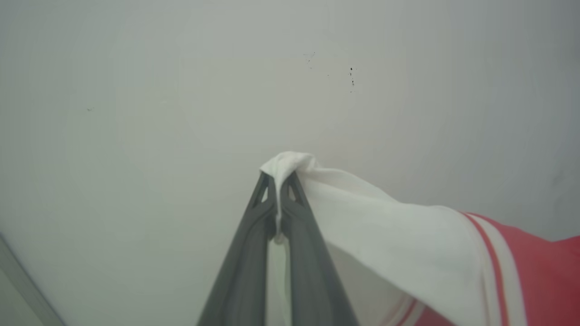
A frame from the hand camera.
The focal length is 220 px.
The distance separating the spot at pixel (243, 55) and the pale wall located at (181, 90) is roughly thirteen centimetres.
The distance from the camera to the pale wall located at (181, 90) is forty-two centimetres.
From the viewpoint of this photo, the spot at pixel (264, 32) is forty-two centimetres away.
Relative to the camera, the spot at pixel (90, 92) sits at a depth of thirty-nine centimetres.
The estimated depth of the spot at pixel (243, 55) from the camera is forty-two centimetres.
